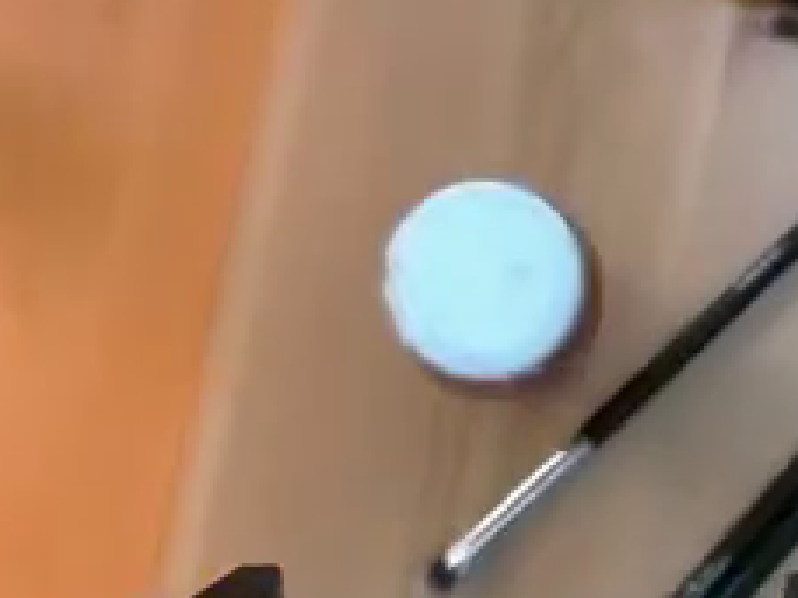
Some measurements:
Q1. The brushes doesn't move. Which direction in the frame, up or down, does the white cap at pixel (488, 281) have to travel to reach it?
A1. down

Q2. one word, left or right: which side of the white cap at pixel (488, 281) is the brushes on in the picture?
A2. right

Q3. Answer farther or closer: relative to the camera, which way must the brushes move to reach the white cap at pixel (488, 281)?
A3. closer

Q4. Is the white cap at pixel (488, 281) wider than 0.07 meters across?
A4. no

